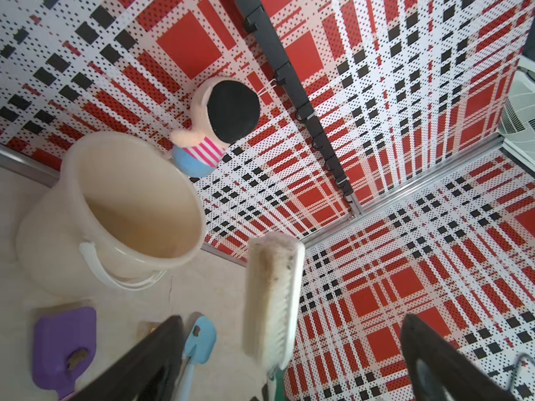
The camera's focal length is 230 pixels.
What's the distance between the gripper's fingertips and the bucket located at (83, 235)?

29.1 cm

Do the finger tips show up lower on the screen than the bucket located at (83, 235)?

yes

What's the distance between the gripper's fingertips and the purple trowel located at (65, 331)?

41.2 cm

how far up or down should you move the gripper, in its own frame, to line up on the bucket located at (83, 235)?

6.5 cm down

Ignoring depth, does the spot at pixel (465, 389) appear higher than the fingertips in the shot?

no

